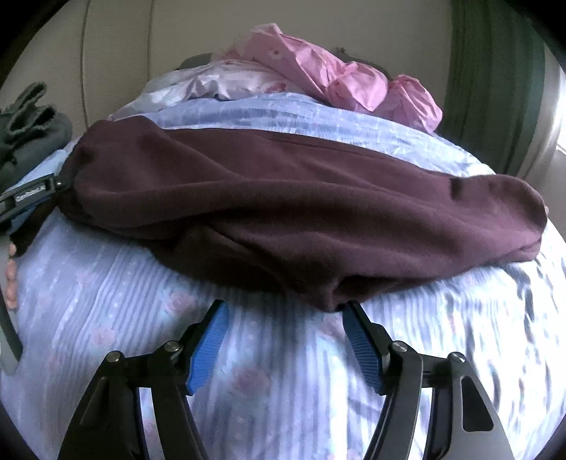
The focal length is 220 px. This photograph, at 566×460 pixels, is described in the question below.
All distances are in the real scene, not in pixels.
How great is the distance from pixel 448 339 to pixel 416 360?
0.10 m

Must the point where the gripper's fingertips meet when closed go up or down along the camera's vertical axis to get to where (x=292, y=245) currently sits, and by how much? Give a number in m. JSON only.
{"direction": "up", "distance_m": 0.035}

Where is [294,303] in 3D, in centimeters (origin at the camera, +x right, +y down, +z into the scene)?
(0.5, 4.0, 14.1)

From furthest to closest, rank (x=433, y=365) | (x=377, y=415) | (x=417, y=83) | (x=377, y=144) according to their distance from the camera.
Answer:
(x=417, y=83)
(x=377, y=144)
(x=377, y=415)
(x=433, y=365)

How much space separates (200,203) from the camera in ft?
0.40

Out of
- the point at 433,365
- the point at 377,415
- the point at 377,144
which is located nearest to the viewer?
the point at 433,365

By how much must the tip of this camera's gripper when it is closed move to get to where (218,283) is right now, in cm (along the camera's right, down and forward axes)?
(-4.8, -0.8, 1.4)

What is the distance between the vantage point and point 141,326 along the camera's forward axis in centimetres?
10.8

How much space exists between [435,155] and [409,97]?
358 mm

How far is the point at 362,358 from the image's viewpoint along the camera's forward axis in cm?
8.4

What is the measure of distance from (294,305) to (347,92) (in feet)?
2.05

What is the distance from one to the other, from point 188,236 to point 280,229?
5.9cm

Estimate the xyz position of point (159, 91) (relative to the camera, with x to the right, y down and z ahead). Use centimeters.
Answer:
(-47.1, -55.9, 55.5)

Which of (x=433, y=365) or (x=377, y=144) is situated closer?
(x=433, y=365)

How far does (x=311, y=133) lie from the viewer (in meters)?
0.39

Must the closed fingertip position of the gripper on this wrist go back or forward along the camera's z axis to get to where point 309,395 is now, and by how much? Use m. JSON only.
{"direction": "back", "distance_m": 0.031}

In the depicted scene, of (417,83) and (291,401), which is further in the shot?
(417,83)

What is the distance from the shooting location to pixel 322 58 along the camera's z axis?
19.71 inches

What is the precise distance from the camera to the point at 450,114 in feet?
4.42

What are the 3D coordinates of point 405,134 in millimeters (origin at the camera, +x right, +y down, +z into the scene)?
(310, -282, 457)

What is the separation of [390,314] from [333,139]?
0.35m

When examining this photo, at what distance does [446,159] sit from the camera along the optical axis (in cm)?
43.6

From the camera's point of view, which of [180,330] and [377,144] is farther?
[377,144]

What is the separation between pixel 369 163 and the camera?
26.7 cm

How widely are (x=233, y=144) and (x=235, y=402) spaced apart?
0.26 m

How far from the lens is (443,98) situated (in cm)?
139.0

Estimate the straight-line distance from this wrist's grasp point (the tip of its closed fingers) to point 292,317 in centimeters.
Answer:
1.3
